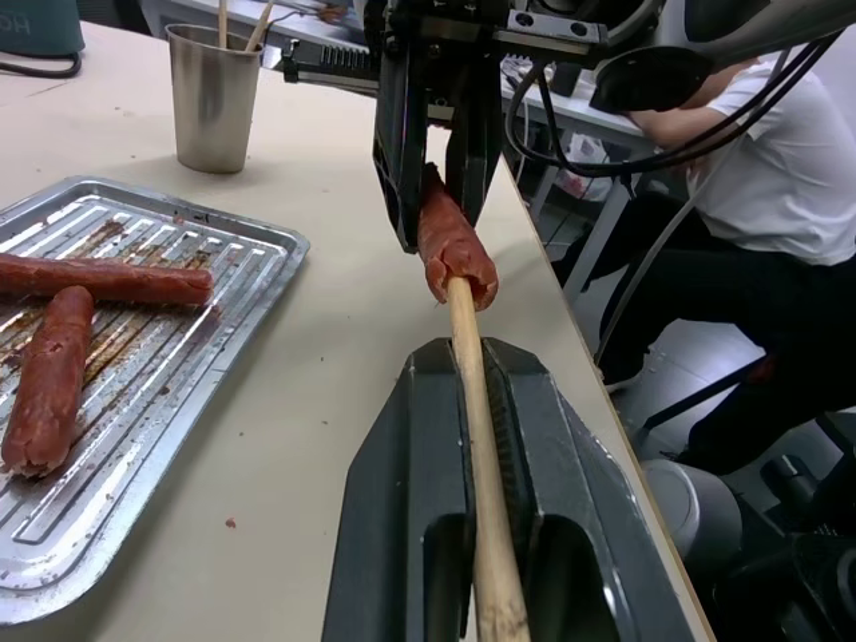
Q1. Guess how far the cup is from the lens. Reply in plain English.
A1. Estimated at 36.1 centimeters.

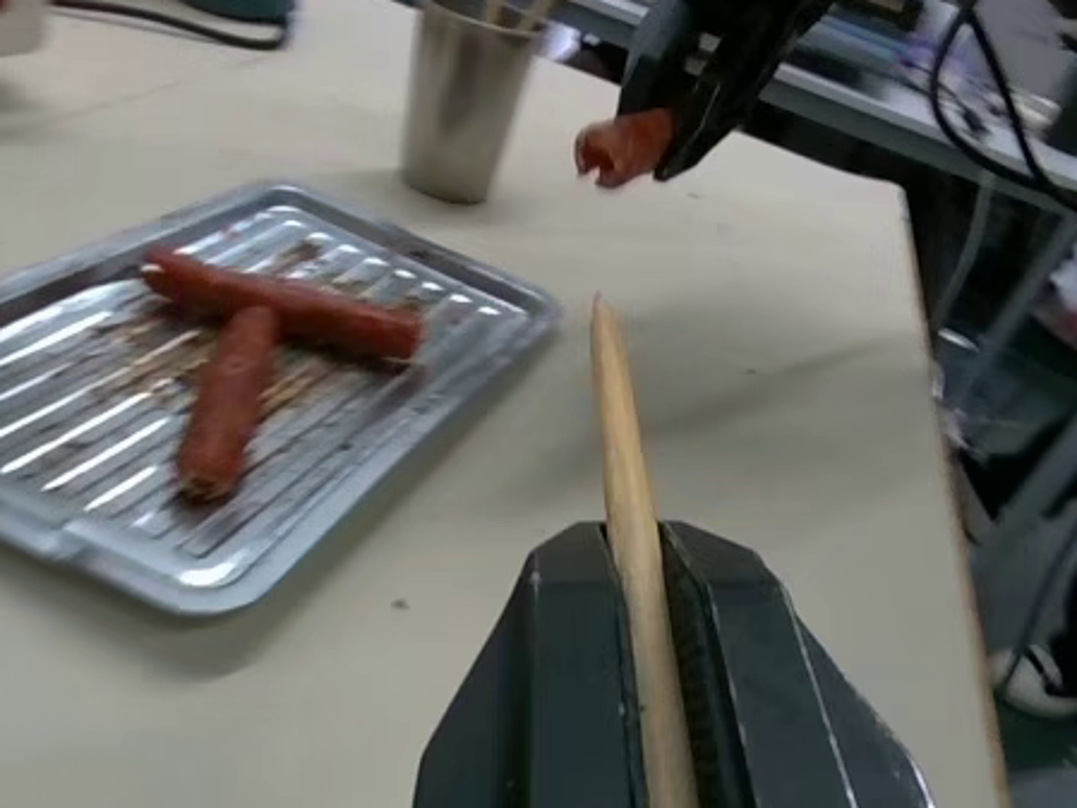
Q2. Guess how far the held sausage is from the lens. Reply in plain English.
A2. Estimated at 31.5 centimeters.

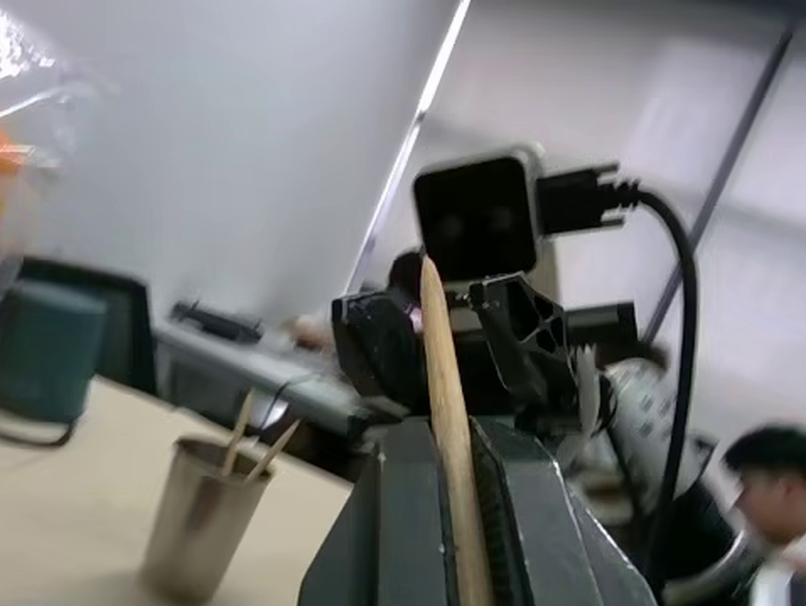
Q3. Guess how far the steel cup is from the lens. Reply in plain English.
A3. Estimated at 39.5 centimeters.

